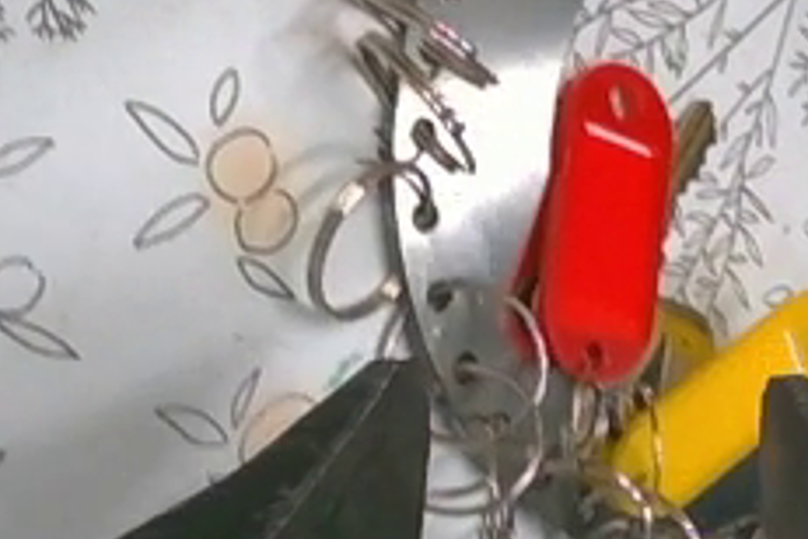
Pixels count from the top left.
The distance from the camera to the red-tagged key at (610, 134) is 8.1 inches.
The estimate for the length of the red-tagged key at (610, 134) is 1.9 inches.
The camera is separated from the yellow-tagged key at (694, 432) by 8.3 inches.
